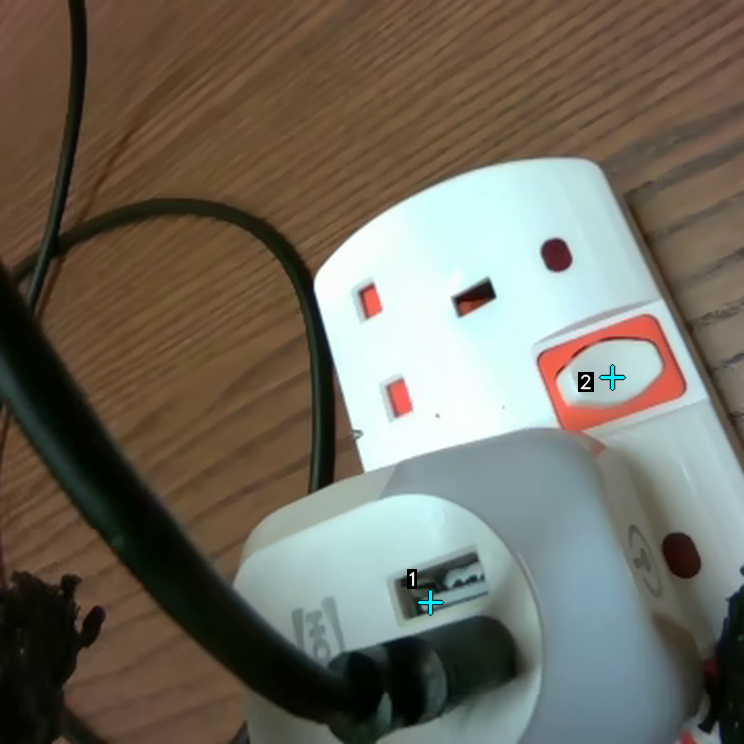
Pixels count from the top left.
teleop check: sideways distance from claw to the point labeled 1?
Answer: 0.004m to the right
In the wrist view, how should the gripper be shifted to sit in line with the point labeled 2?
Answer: 0.035m to the right, then 0.023m up
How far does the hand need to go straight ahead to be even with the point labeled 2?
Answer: about 0.031m
